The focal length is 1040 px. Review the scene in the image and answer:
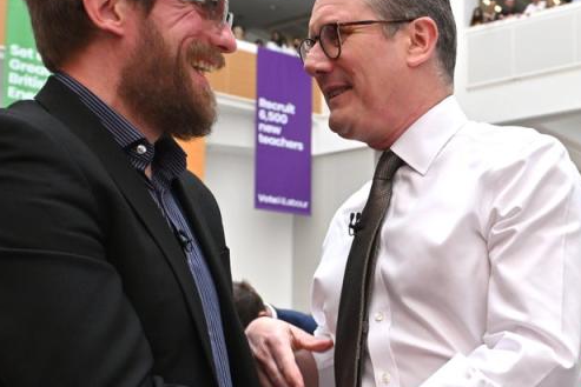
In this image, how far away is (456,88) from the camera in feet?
56.8

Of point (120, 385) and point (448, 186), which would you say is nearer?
point (120, 385)

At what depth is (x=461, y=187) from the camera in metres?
1.81

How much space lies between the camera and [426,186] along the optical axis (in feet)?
6.17

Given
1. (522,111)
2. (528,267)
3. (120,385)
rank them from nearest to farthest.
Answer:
(120,385) → (528,267) → (522,111)

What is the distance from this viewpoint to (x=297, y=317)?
5.84m

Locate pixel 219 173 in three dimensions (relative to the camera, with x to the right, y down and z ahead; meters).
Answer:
(-1.31, -0.37, 19.60)

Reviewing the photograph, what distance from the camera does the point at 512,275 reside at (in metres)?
1.66

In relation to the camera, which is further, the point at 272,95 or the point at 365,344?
the point at 272,95

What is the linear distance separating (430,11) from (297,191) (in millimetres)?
17353

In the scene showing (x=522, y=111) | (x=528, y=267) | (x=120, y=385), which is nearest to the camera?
(x=120, y=385)

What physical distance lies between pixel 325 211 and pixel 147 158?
18.0 m

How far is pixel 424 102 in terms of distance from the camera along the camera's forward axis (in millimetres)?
1999

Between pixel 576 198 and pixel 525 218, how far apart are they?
132mm

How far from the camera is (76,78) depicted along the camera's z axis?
1.76 metres

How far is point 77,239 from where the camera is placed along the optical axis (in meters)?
1.46

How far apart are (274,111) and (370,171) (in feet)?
6.64

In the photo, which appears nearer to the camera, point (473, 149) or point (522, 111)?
point (473, 149)

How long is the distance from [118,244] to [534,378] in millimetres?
672

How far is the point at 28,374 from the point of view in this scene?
55.3 inches

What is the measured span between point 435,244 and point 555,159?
26 cm

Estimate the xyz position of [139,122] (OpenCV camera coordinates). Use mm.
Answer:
(-249, -117, 1763)

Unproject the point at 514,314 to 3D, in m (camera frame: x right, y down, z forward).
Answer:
(0.36, 0.19, 1.63)
